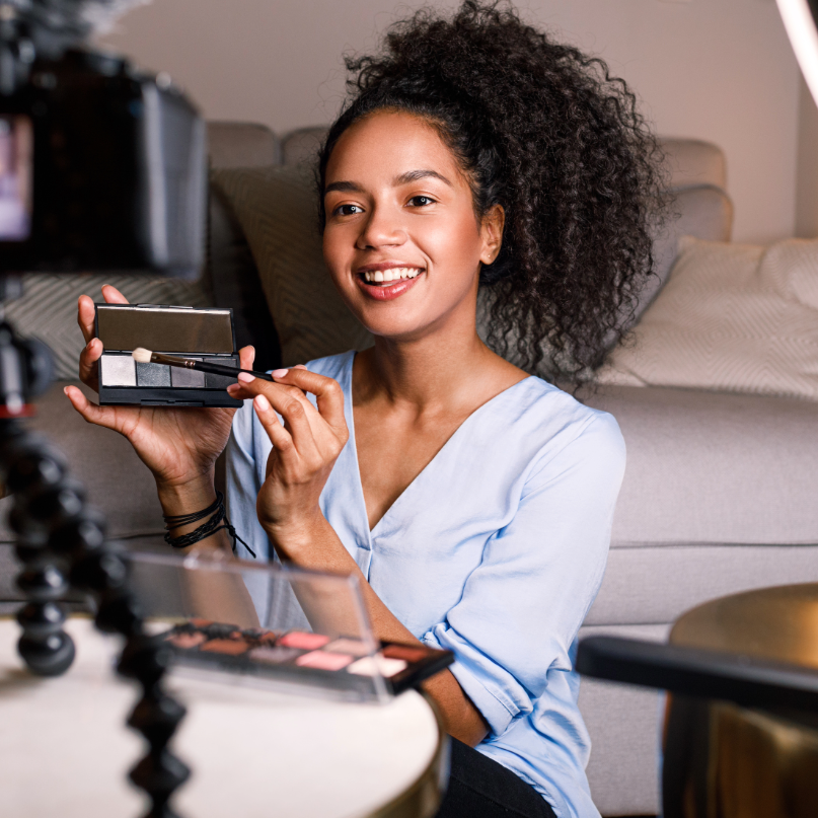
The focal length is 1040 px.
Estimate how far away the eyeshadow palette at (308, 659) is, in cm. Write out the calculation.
Opposite edges: (162, 636), (442, 670)
Real size ≈ 15.3 cm
Size in the image = √((442 - 162)² + (670 - 636)²) = 282 px
Distance from the camera = focal length × real size / size in the image = 1040 × 15.3 / 282 = 56.4 cm
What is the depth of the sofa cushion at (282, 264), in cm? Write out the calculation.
Opposite edges: (260, 167), (327, 355)
Real size ≈ 35.0 cm
Size in the image = √((327 - 260)² + (355 - 167)²) = 200 px
Distance from the camera = focal length × real size / size in the image = 1040 × 35.0 / 200 = 182.0 cm
